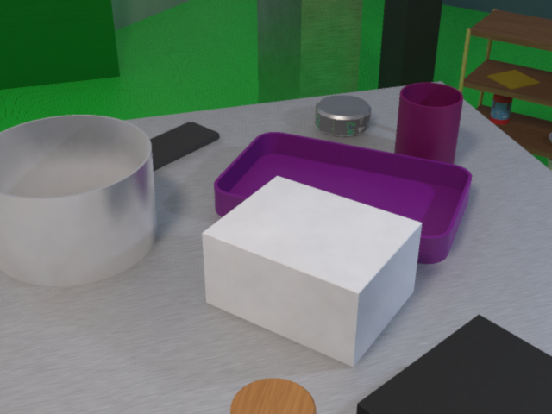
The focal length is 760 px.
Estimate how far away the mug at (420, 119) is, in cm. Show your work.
Actual span ≈ 8.1 cm
Endpoints: (398, 116), (459, 125)
Apparent span = √((459 − 398)² + (125 − 116)²) = 62 px
Distance from the camera = focal length × actual span / apparent span = 760 × 8.1 / 62 = 99.3 cm
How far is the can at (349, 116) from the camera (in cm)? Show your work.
Actual span ≈ 8.3 cm
Endpoints: (315, 116), (370, 116)
Apparent span = 370 − 315 = 55 px
Distance from the camera = focal length × actual span / apparent span = 760 × 8.3 / 55 = 114.7 cm
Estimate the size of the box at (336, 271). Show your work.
Actual span ≈ 21.3 cm
Endpoints: (219, 220), (404, 302)
Apparent span = √((404 − 219)² + (302 − 220)²) = 202 px
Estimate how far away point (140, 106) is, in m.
3.25
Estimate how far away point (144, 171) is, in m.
0.84
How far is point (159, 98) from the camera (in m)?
3.31
